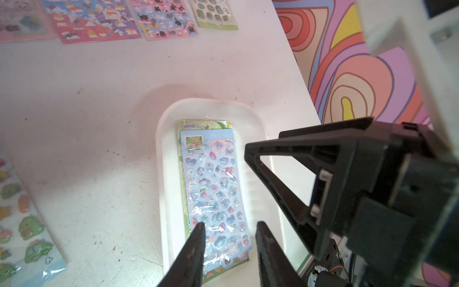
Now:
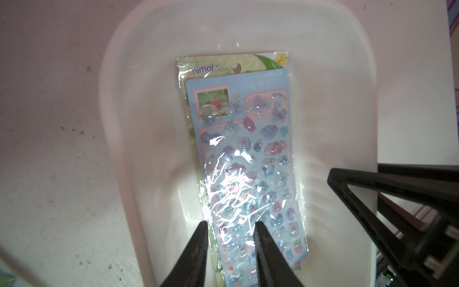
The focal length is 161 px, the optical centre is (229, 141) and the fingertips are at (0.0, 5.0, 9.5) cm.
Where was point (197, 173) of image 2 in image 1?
[180, 182]
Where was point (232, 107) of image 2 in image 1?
[203, 145]
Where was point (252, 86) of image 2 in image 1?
[214, 136]
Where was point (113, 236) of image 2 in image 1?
[121, 223]
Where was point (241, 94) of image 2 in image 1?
[208, 139]
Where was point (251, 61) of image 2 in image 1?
[214, 124]
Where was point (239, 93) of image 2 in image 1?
[207, 139]
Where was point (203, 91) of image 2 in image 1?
[188, 136]
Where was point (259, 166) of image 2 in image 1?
[219, 181]
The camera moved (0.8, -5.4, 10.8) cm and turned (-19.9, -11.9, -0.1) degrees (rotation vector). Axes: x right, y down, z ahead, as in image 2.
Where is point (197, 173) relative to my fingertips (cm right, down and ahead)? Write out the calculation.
In image 1: (180, 182)
Lens distortion: small
With the camera's turn undone = (180, 182) rotated by (19.9, 11.9, 0.1) degrees = (216, 124)
Disparity in y = 124 - 173 = -49 px
Pixels from centre = 124 - 141 = -17 px
Depth = (focal length * move down - pixels from centre * move ahead) / disparity = (161 * (-5.4) - (-17) * 10.8) / (-49) = (-869.4 - (-183.6)) / (-49) = -685.8 / (-49) = 14.0 cm
Right of the camera ~ -2.8 cm
Down from the camera ~ 2.6 cm
Offset = (right, down, depth) - fingertips = (-2.8, 2.6, 14.0) - (0.0, 5.0, 9.5) = (-2.8, -2.4, 4.5) cm
Between the fingers? no
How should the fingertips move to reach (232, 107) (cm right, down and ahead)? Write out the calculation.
In image 1: (203, 145)
Lens distortion: small
With the camera's turn undone = (203, 145) rotated by (19.9, 11.9, 0.1) degrees = (237, 87)
Disparity in y = 87 - 107 = -20 px
Pixels from centre = 87 - 141 = -54 px
Depth = (focal length * move down - pixels from centre * move ahead) / disparity = (161 * (-5.4) - (-54) * 10.8) / (-20) = (-869.4 - (-583.2)) / (-20) = -286.2 / (-20) = 14.3 cm
Right of the camera ~ 0.2 cm
Down from the camera ~ -2.8 cm
Offset = (right, down, depth) - fingertips = (0.2, -2.8, 14.3) - (0.0, 5.0, 9.5) = (0.2, -7.8, 4.8) cm
Between the fingers? no
